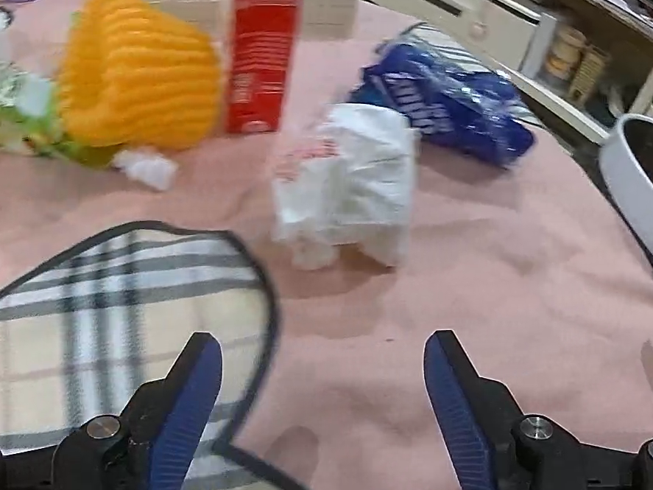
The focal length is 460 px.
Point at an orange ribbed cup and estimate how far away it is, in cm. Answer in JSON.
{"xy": [135, 73], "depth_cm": 15.3}
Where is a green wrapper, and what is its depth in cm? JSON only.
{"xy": [9, 106], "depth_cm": 16.9}
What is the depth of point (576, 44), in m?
1.12
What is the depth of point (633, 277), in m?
0.21
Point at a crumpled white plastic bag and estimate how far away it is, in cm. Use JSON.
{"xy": [348, 183], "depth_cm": 15.9}
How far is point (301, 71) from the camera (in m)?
0.29
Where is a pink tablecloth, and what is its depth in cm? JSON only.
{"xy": [488, 301], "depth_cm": 19.3}
